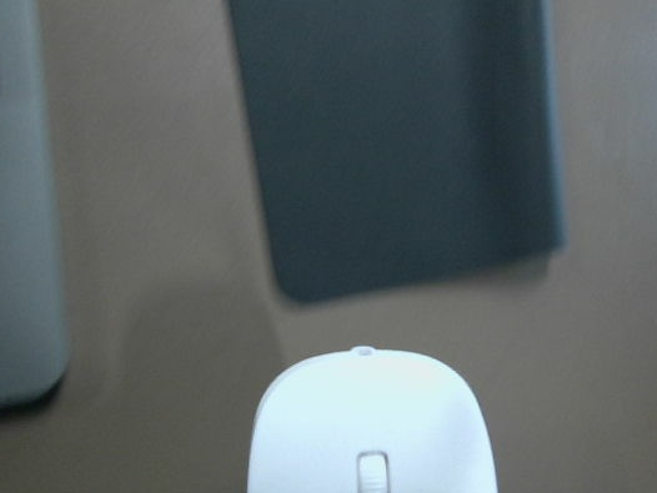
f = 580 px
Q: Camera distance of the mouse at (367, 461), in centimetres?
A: about 12.5cm
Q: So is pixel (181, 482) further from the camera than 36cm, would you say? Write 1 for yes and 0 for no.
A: 0
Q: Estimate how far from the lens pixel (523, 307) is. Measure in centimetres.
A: about 24.5cm
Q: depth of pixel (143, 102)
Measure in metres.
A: about 0.219m
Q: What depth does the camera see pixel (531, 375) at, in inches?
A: about 9.4in
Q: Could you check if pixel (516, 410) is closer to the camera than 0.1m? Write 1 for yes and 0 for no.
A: 0
